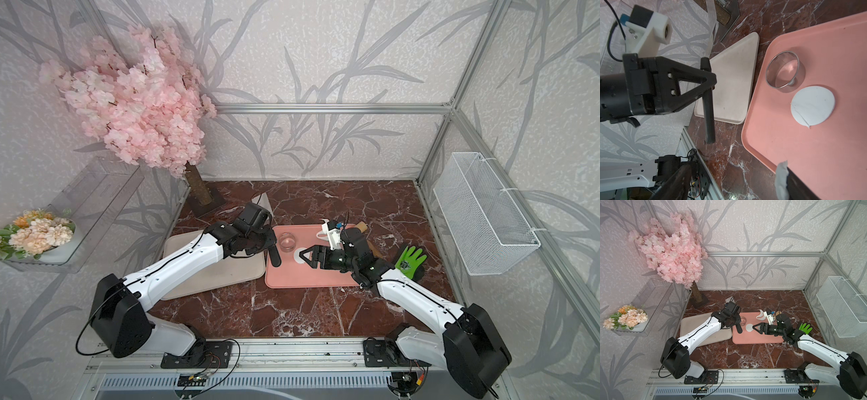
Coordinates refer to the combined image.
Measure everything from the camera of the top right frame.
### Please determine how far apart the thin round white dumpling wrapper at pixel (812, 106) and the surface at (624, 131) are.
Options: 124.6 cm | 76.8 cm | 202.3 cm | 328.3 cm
76.8 cm

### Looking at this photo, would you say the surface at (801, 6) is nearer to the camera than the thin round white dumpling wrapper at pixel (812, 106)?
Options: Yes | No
No

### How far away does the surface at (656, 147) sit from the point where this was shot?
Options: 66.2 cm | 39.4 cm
66.2 cm

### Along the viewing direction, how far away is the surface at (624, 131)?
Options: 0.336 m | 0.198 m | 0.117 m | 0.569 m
0.569 m

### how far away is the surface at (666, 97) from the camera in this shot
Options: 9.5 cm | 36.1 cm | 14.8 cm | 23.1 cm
14.8 cm

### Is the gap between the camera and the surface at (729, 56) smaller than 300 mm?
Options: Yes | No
No

